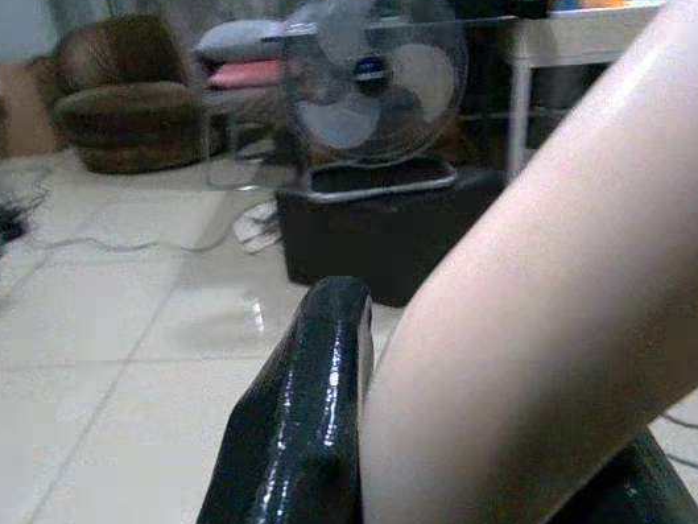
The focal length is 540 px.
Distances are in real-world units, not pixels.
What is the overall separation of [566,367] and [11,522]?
1.161m

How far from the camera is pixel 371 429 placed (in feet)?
0.219

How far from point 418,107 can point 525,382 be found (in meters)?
1.170

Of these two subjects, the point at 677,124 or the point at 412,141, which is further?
the point at 412,141

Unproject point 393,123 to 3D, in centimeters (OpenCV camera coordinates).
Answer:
(10.1, -30.9, 118.4)

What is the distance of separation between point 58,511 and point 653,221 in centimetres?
113.6

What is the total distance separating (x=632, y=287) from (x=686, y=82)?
2.6 centimetres

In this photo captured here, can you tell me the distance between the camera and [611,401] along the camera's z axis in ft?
0.232

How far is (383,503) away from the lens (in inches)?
2.53

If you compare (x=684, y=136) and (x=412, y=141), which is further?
(x=412, y=141)

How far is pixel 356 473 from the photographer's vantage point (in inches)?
2.53

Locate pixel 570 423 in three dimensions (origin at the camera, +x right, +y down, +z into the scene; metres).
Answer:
(0.030, 0.022, 0.072)

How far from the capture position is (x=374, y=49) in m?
1.120

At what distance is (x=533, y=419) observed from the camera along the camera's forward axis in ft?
0.235

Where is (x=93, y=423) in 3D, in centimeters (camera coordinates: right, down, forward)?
(-52.0, 32.8, 111.4)

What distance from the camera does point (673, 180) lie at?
0.205 feet

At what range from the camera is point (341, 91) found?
3.806 feet

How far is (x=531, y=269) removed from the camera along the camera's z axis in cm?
7.3

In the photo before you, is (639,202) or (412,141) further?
(412,141)
